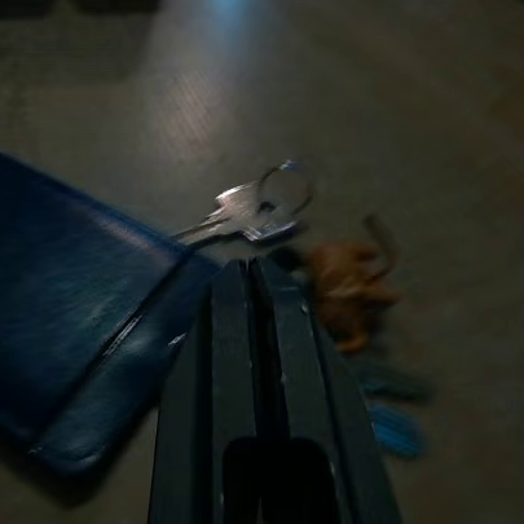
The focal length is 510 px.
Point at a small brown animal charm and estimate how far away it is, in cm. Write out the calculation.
Location: (352, 296)
Edges: (333, 243), (378, 319)
Size in pixels = sqrt((378 - 333)^2 + (319 - 243)^2) = 88 px
True size: about 2.8 cm
Depth = focal length * true size / size in pixels = 510 * 2.8 / 88 = 16.2 cm
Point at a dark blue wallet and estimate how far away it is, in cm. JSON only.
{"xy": [42, 304], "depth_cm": 13.7}
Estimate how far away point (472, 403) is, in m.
0.144
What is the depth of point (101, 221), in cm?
16.1
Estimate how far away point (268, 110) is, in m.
0.241
